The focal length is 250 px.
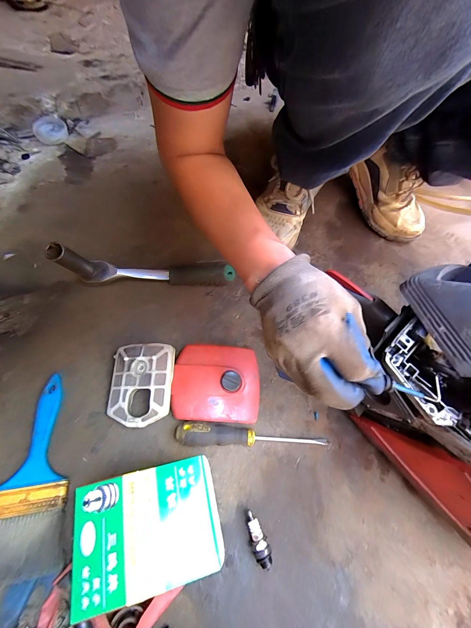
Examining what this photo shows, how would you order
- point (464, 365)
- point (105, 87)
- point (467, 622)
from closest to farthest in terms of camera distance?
1. point (464, 365)
2. point (467, 622)
3. point (105, 87)

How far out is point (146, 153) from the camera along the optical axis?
0.565 m

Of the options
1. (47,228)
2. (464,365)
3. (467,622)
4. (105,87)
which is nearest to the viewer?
(464,365)

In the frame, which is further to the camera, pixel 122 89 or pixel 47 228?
pixel 122 89

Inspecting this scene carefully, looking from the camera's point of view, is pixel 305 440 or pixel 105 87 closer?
pixel 305 440

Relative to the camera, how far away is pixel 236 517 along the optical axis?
0.912ft

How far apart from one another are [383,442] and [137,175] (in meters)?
0.633

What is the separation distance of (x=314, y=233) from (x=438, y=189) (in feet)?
1.183

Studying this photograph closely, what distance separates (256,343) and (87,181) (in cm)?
47.1

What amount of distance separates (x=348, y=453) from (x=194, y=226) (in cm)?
43.7

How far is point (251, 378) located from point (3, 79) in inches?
28.49

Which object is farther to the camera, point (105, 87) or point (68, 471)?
point (105, 87)

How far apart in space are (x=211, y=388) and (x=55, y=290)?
0.976 ft

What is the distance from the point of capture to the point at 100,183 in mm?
519

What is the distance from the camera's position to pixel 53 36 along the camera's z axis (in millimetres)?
565

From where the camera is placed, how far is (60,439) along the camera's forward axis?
11.99 inches

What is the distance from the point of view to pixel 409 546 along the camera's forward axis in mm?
270

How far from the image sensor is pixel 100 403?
334mm

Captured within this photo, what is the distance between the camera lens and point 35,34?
542mm

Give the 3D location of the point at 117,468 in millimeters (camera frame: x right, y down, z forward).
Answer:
(-138, 180, 296)

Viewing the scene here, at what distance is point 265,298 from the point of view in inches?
9.20

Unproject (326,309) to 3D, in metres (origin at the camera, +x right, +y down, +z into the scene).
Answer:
(0.064, -0.003, 0.180)

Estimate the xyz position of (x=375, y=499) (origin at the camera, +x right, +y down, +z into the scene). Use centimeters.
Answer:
(16.0, 21.2, 28.9)
